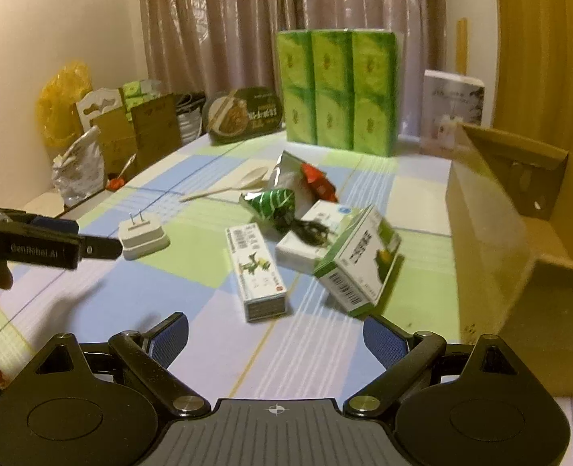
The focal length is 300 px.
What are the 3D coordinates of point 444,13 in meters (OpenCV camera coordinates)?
(0.762, -1.050, 0.994)

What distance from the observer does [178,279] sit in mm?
303

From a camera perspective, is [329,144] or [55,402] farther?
[329,144]

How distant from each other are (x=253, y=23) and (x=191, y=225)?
1.453m

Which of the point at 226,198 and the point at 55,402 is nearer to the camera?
the point at 55,402

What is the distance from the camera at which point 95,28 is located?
1.243 m

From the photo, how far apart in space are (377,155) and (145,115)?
3.383ft

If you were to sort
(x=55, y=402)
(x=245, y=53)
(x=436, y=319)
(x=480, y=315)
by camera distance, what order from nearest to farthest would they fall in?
(x=55, y=402) → (x=480, y=315) → (x=436, y=319) → (x=245, y=53)

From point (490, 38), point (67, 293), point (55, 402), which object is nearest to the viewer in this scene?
point (55, 402)

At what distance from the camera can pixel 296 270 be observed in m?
0.310

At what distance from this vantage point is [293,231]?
1.080ft

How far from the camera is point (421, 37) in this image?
110.1cm

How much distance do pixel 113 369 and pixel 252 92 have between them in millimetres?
710

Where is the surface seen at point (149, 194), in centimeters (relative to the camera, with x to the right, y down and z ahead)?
(-24.0, -6.9, 48.7)

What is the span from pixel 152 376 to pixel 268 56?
1663mm

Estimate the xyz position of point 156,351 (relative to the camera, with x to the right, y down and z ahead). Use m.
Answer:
(-0.044, 0.040, 0.089)

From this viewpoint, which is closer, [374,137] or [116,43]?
[374,137]

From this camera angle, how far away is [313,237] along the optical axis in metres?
0.307

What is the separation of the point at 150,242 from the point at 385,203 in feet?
1.064

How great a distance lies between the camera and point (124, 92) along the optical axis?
4.239ft

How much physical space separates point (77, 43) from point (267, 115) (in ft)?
4.946

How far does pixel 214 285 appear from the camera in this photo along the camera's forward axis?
0.971 feet

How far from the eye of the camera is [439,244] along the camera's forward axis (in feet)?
1.106
